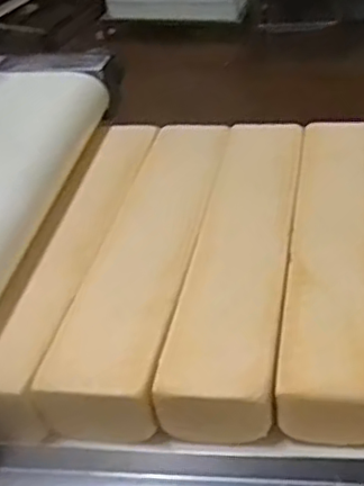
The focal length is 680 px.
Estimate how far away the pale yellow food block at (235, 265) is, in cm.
57.7
